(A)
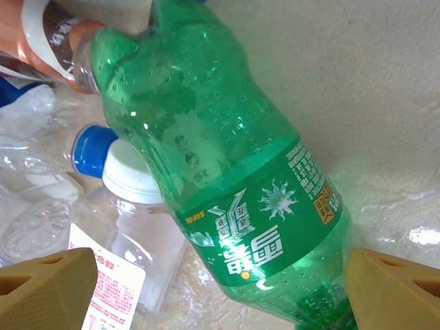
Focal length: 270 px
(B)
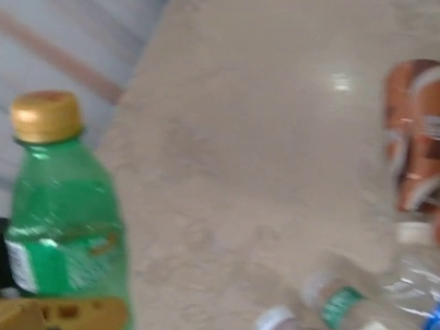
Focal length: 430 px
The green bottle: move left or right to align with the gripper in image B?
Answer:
right
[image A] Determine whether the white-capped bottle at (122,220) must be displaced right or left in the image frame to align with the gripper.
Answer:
right
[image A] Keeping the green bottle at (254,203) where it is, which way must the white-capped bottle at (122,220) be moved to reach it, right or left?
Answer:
right
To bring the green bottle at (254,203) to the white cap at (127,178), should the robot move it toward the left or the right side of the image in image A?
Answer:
left
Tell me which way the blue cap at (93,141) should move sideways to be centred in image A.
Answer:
right
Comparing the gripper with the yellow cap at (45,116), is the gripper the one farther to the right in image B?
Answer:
Yes
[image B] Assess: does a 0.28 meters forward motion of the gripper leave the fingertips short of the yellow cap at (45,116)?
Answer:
No
